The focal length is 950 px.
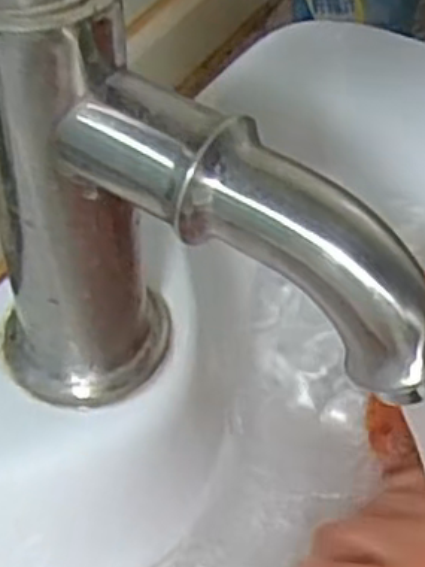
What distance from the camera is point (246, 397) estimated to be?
1.423 ft

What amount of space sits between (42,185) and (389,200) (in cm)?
26.6

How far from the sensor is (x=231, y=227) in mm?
236

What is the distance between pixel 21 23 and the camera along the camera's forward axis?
0.723 ft

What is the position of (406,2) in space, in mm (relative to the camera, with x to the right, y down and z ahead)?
(126, -183, 605)

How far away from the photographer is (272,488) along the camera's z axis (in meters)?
0.401

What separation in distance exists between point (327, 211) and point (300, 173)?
0.040 ft

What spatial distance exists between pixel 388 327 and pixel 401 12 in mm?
432

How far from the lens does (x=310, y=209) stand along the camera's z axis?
23.2cm

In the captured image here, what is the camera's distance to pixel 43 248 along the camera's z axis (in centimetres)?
28.4

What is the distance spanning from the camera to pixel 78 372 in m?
0.332

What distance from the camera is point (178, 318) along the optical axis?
36.3 centimetres

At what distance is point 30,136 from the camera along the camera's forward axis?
0.821ft

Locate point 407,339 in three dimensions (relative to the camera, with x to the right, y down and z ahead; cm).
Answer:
(4.8, 1.4, 23.3)

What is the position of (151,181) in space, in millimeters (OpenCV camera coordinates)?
(-16, -26, 245)
